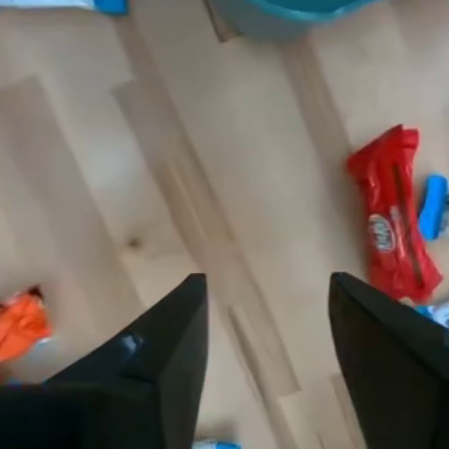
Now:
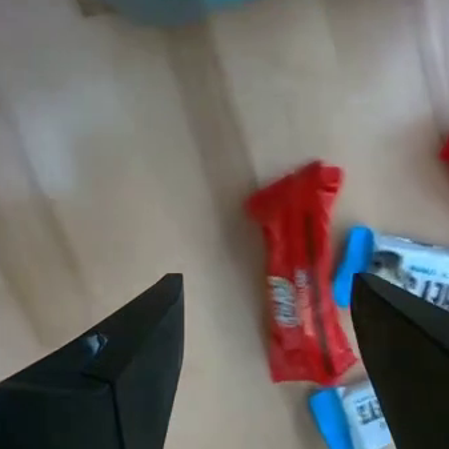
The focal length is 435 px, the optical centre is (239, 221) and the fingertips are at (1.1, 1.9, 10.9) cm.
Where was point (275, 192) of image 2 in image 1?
[366, 152]
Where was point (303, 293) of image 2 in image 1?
[396, 225]
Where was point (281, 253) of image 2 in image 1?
[377, 196]
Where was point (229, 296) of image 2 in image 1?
[336, 234]
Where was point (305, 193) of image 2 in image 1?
[391, 150]
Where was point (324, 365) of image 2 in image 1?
[417, 282]
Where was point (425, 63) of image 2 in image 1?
out of view
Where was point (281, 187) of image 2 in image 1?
[371, 148]
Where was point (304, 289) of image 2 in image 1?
[397, 222]
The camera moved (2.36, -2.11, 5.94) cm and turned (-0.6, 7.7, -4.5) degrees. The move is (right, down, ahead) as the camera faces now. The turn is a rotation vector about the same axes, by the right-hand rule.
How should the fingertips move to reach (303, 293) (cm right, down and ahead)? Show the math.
Same point in image 1: (396, 225)
Lens distortion: small
Corrected for the turn = (396, 225) rotated by (0.6, -7.7, 4.5) degrees = (332, 230)
Parallax in y = 230 - 293 = -63 px
Pixels from centre = 230 - 221 = 9 px
Depth = (focal length · move down - pixels from centre · move ahead) / parallax = (435 · (-2.11) - 9 · 5.94) / (-63) = (-917.85 - 53.46) / (-63) = -971.31 / (-63) = 15.4 cm
Right of the camera = (x - centre x) · depth / focal length = (303 - 239) · 15.4 / 435 = 2.3 cm
Down from the camera = (y - centre y) · depth / focal length = (293 - 221) · 15.4 / 435 = 2.5 cm
From the fingertips = (right, down, depth) - fingertips = (2.3, 2.5, 15.4) - (1.1, 1.9, 10.9) = (1.2, 0.6, 4.5) cm
If I closed now, would that point be between the fingertips? no
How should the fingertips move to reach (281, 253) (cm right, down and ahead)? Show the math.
Same point in image 1: (377, 196)
Lens distortion: small
Corrected for the turn = (377, 196) rotated by (0.6, -7.7, 4.5) degrees = (317, 201)
Parallax in y = 201 - 253 = -52 px
Pixels from centre = 201 - 221 = -20 px
Depth = (focal length · move down - pixels from centre · move ahead) / parallax = (435 · (-2.11) - (-20) · 5.94) / (-52) = (-917.85 - (-118.8)) / (-52) = -799.05 / (-52) = 15.4 cm
Right of the camera = (x - centre x) · depth / focal length = (281 - 239) · 15.4 / 435 = 1.5 cm
Down from the camera = (y - centre y) · depth / focal length = (253 - 221) · 15.4 / 435 = 1.1 cm
From the fingertips = (right, down, depth) - fingertips = (1.5, 1.1, 15.4) - (1.1, 1.9, 10.9) = (0.4, -0.8, 4.5) cm
If I closed now, would that point be between the fingertips? no
